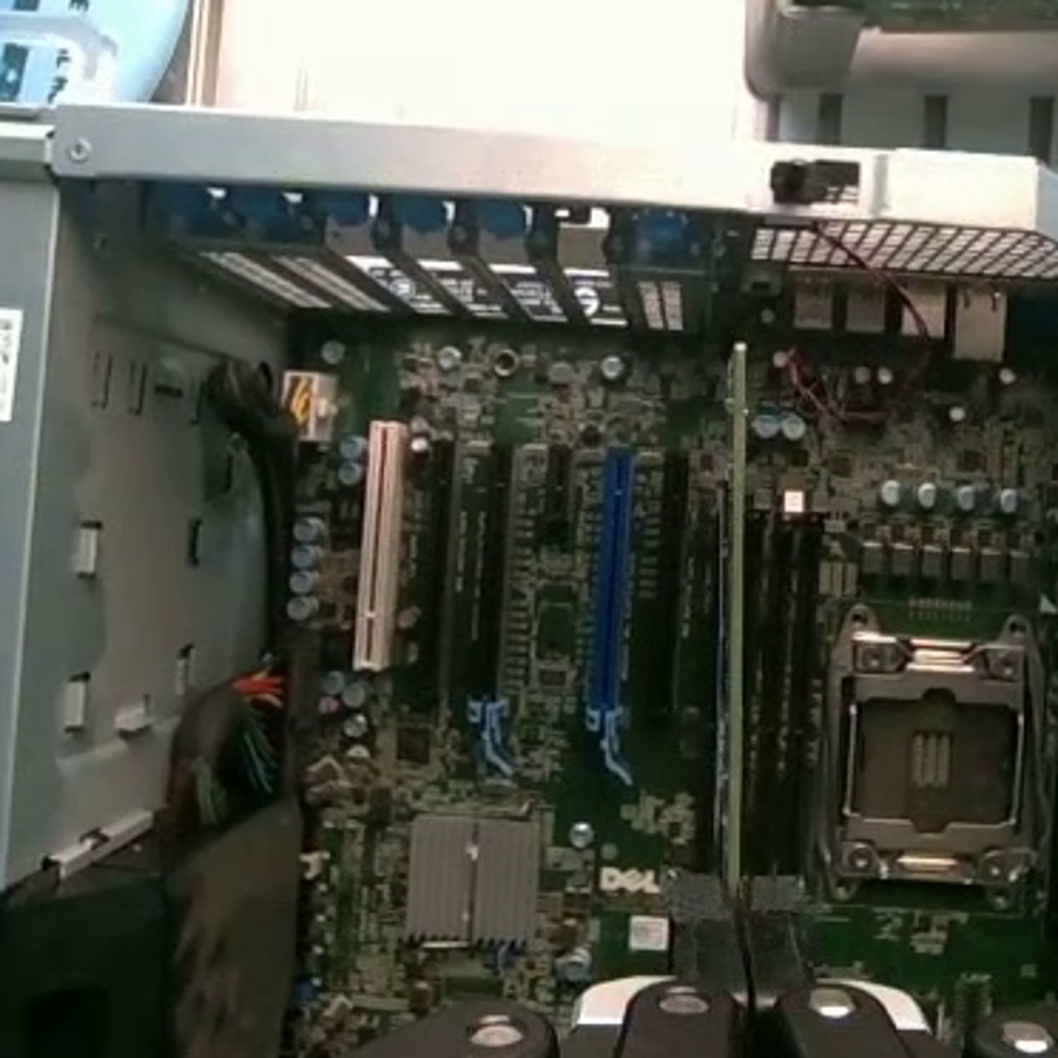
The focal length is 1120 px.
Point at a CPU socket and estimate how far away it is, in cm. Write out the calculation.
Pixel: (931, 806)
Endpoints: (927, 880), (936, 641)
Span in the image = sqrt((936 - 927)^2 + (880 - 641)^2) = 239 px
True span: about 8.3 cm
Depth = focal length * true span / span in the image = 1120 * 8.3 / 239 = 38.9 cm
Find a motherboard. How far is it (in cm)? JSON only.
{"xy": [655, 610], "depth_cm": 39.6}
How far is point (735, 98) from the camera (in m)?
0.42
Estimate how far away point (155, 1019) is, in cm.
28.0
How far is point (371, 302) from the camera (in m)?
0.38
